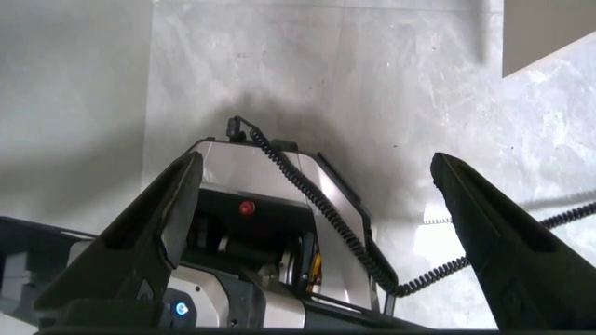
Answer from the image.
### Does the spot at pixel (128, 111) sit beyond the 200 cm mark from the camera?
no

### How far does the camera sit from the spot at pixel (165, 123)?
Relative to the camera, the spot at pixel (165, 123) sits at a depth of 91.2 cm.

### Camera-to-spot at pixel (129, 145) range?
The depth of the spot at pixel (129, 145) is 90.2 cm.

